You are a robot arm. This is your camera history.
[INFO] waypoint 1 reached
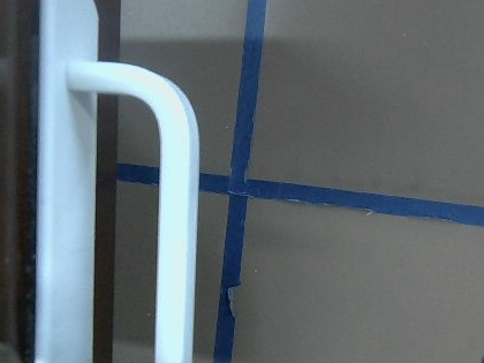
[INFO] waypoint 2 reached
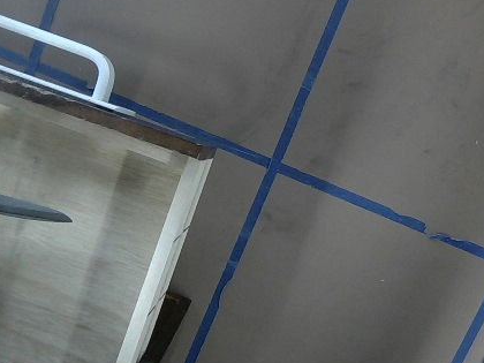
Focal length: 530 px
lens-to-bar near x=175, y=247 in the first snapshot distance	13.6 centimetres
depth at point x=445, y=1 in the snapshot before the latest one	25.9 centimetres
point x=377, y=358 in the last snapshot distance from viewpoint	51.8 centimetres
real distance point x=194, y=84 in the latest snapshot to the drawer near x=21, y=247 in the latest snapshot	20.3 centimetres
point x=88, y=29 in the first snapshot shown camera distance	14.0 centimetres
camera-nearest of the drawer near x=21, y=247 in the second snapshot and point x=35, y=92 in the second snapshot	point x=35, y=92 in the second snapshot
